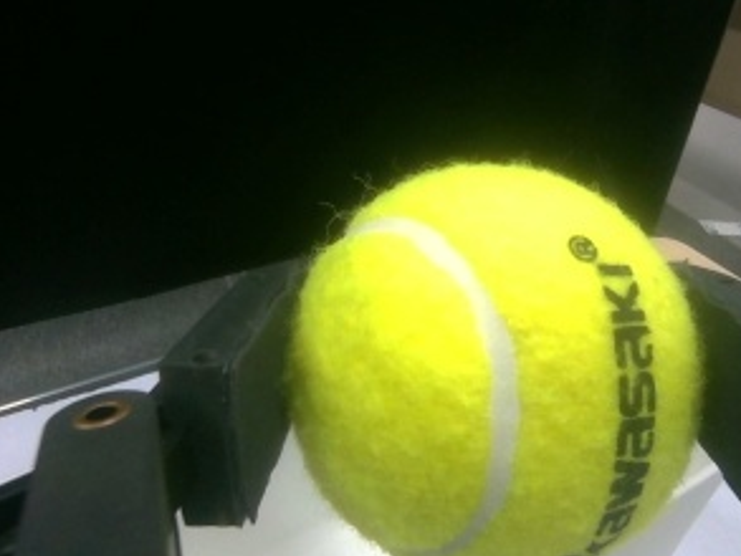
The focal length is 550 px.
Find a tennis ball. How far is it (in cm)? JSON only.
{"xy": [491, 372], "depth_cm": 6.4}
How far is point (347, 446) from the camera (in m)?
0.071
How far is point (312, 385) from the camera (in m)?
0.076
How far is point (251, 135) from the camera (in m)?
0.997
